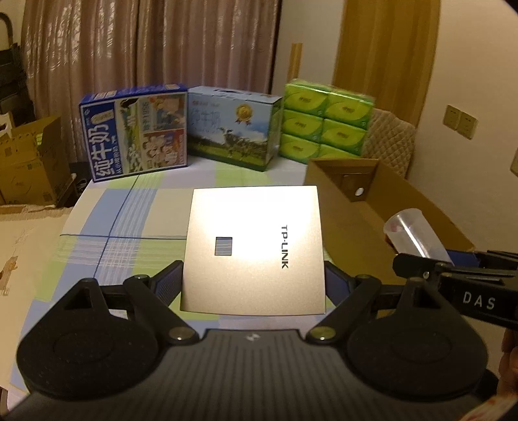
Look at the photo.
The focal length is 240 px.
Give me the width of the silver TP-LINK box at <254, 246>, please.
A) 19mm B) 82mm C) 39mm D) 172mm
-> B) 82mm
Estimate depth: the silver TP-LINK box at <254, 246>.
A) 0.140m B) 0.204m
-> A) 0.140m
